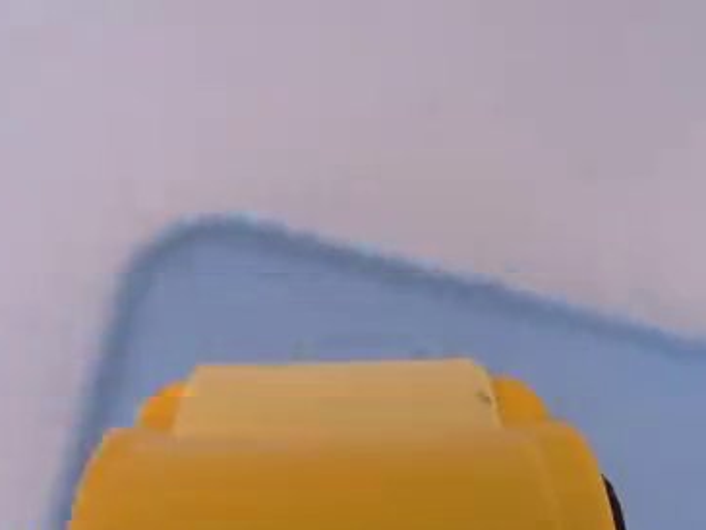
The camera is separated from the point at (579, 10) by 333 millimeters.
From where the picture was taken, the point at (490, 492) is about 69 millimeters away.
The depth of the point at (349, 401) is 88 millimeters.
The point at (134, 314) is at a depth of 233 millimeters.
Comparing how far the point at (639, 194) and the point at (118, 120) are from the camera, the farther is the point at (639, 194).
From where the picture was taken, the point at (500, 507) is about 68 millimeters away.
